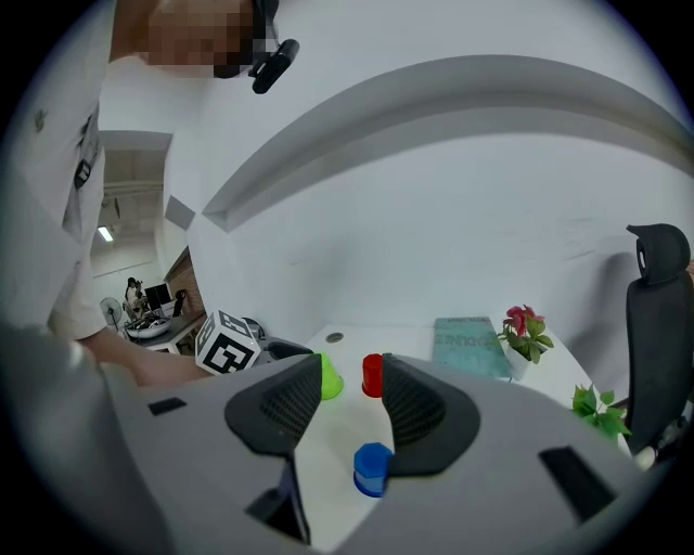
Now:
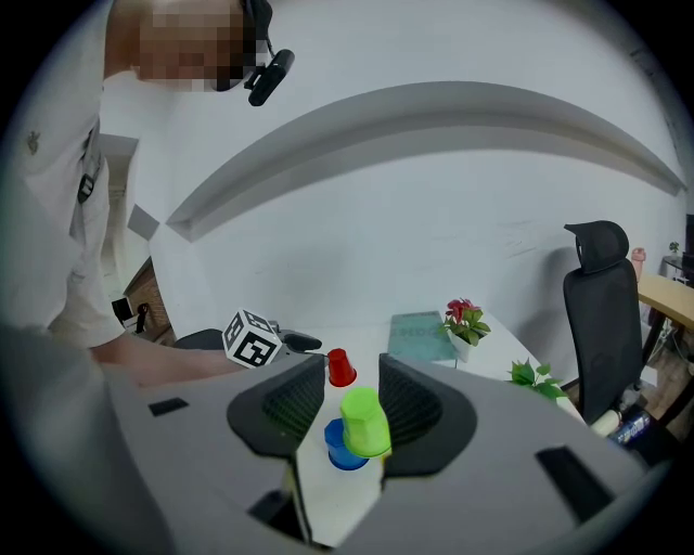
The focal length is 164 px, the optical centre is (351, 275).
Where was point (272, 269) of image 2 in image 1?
[307, 261]
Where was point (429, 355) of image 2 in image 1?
[481, 370]
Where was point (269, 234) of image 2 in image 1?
[304, 225]
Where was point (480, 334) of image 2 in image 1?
[541, 349]
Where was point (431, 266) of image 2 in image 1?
[484, 264]
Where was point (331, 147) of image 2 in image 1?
[370, 130]
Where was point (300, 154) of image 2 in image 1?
[337, 139]
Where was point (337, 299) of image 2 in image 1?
[375, 297]
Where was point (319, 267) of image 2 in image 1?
[357, 260]
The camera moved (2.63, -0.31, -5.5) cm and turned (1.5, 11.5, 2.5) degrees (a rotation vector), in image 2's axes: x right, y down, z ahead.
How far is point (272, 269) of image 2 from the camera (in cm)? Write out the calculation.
Match in image 1: (307, 261)
Lens distortion: small
Corrected for the turn = (307, 261) rotated by (-1.5, -11.5, -2.5) degrees = (269, 267)
Disparity in x = 269 - 272 = -3 px, too small to triangulate
Estimated depth ≈ 67.3 cm
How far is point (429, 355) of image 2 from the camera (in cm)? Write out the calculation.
Match in image 1: (481, 370)
Lens distortion: too large to triangulate
Estimated depth ≈ 35.5 cm
